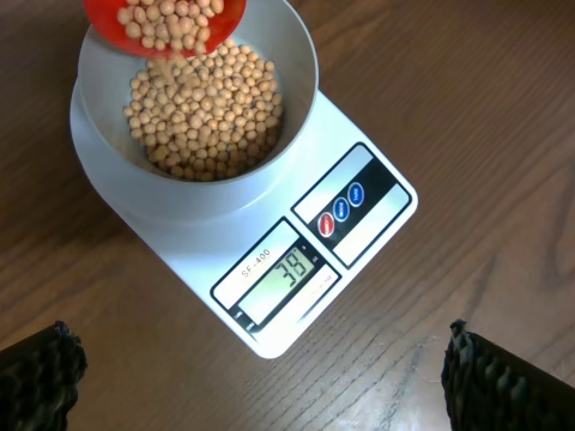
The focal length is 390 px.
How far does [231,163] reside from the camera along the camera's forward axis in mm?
223

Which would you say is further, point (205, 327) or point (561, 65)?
point (561, 65)

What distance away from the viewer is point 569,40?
1.065 ft

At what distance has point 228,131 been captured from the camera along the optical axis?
0.734 feet

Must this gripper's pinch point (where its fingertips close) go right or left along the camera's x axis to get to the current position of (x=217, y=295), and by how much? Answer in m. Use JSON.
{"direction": "left", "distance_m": 0.037}

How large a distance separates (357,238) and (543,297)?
145 mm

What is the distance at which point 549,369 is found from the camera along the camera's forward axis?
0.913 feet

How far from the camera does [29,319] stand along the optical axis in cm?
24.0

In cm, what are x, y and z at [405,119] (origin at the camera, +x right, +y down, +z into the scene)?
(8.7, -7.2, 29.5)

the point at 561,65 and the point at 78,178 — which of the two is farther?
the point at 561,65

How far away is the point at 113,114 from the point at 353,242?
0.541 feet

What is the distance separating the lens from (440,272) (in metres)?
0.279

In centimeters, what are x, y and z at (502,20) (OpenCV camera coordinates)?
(17.2, -15.6, 32.0)

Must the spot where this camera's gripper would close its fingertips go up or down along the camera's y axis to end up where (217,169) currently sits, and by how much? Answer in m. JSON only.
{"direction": "up", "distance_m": 0.060}

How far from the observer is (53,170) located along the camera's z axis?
25.6 cm

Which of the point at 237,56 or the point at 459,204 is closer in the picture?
the point at 237,56

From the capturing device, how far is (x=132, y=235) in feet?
0.841

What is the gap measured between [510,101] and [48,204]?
0.348 meters

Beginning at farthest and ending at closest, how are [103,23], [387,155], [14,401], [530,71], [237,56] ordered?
[530,71] → [387,155] → [237,56] → [103,23] → [14,401]

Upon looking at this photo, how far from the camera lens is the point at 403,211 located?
27.0cm

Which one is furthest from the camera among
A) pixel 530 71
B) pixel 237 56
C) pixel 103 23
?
pixel 530 71

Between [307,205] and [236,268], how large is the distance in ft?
0.200

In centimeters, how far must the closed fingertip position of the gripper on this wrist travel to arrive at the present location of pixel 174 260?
15.3

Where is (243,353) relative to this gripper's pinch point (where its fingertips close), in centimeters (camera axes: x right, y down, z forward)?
(-2.3, 5.7, 15.9)

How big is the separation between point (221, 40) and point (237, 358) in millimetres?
191

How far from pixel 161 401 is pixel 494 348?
0.220m

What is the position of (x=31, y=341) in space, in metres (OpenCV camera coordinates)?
(-0.054, 0.027, 0.078)
